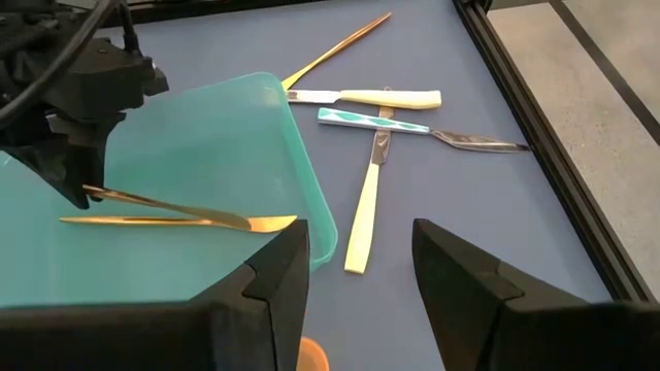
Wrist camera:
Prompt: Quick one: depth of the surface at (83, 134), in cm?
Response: 24.8cm

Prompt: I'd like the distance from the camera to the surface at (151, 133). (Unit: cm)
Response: 34.1cm

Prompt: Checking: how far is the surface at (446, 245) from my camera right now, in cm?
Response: 8.6cm

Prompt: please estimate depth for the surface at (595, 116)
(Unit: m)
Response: 1.407m

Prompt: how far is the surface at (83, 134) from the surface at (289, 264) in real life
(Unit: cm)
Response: 25.6cm

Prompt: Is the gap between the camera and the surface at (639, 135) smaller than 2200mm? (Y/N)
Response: Y

